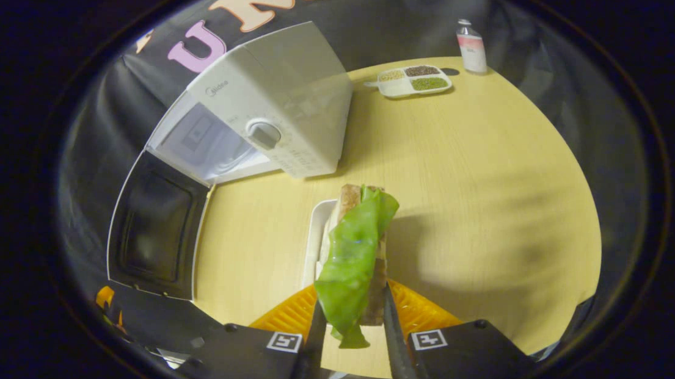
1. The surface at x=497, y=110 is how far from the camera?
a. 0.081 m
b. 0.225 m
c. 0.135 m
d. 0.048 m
b
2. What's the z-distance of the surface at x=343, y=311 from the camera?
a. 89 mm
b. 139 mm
a
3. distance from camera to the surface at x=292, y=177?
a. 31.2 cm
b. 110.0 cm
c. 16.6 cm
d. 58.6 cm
a
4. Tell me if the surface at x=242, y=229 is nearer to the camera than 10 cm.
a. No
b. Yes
a
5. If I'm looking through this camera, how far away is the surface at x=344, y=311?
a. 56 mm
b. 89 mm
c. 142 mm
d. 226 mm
b
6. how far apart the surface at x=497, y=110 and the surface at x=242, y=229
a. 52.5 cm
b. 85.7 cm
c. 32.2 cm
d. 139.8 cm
a
